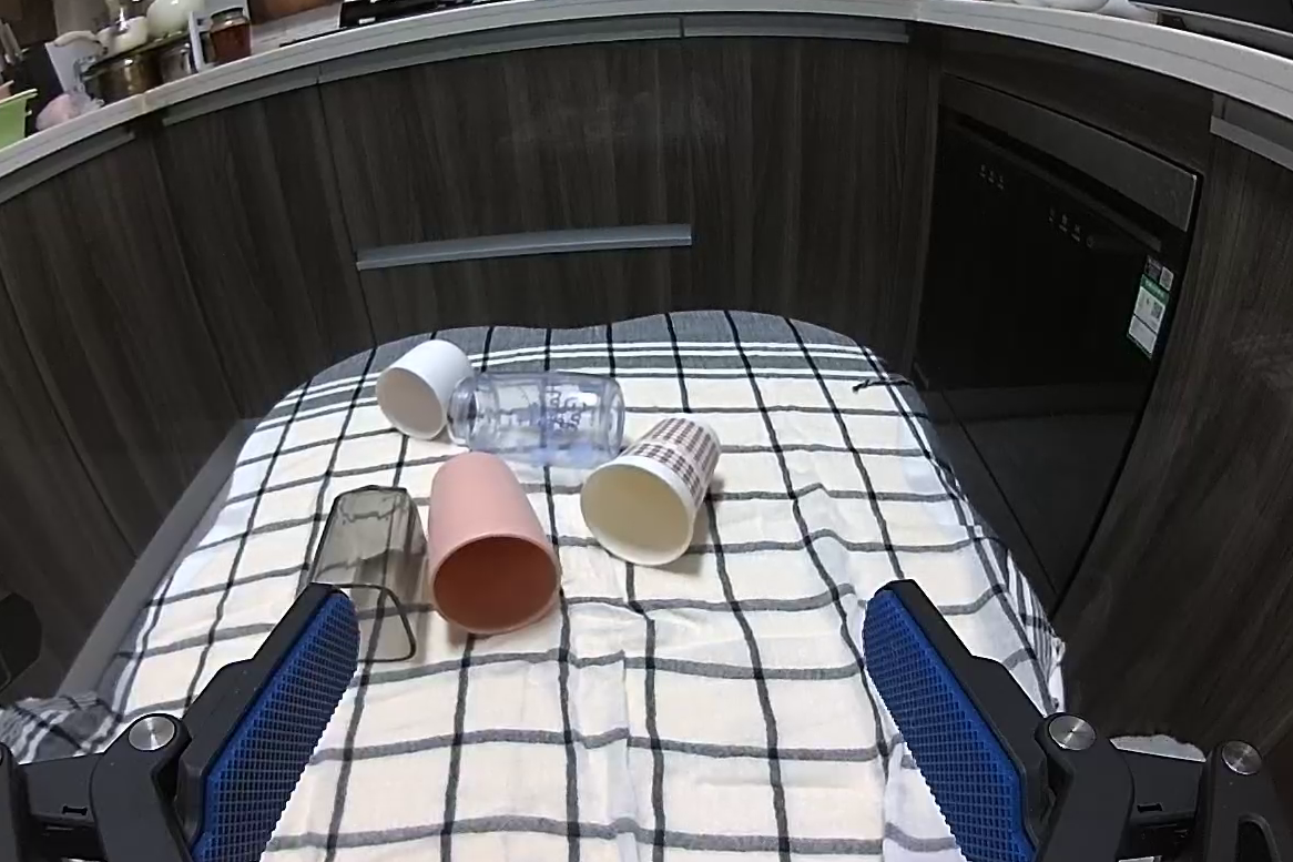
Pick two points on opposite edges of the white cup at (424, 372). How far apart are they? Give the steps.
Real size ≈ 8.5 cm
Edge pixels: (402, 431), (438, 338)
Size in pixels = √((438 − 402)² + (431 − 338)²) = 100 px
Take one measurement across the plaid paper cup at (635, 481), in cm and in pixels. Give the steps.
Real size ≈ 6.8 cm
Edge pixels: (596, 469), (704, 503)
Size in pixels = √((704 − 596)² + (503 − 469)²) = 113 px
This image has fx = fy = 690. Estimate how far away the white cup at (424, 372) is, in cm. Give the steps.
Depth = focal length × real size ÷ size in pixels = 690 × 8.5 ÷ 100 = 58.6 cm
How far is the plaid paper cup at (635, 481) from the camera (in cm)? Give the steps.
Depth = focal length × real size ÷ size in pixels = 690 × 6.8 ÷ 113 = 41.5 cm
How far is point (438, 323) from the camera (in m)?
1.223
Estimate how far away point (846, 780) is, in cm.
28.3
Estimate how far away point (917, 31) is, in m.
0.891
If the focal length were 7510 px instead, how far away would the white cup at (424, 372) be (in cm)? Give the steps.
Depth = focal length × real size ÷ size in pixels = 7510 × 8.5 ÷ 100 = 638.4 cm
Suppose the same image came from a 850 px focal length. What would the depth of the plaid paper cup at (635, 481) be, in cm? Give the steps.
Depth = focal length × real size ÷ size in pixels = 850 × 6.8 ÷ 113 = 51.2 cm
